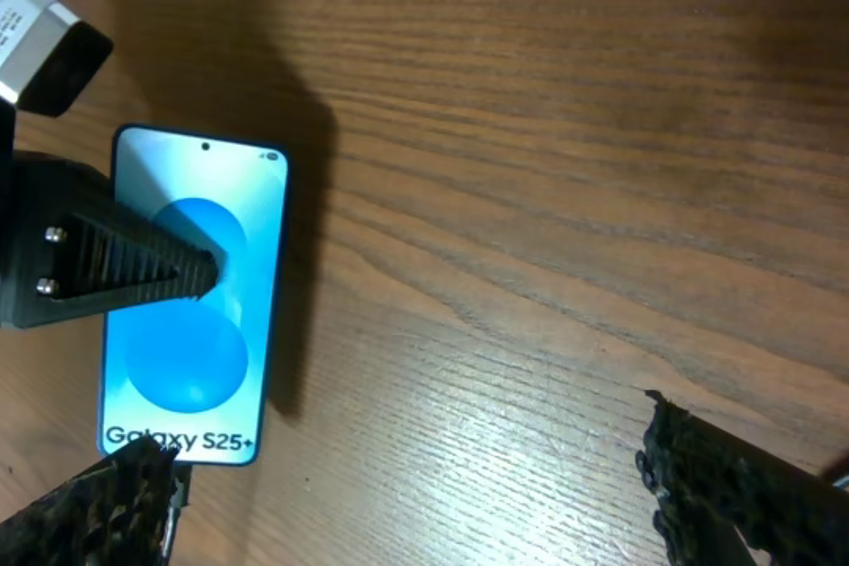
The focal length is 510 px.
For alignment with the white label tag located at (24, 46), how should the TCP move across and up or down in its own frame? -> left by 5.0 in / up by 2.8 in
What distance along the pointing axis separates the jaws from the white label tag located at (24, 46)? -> 4.9 in
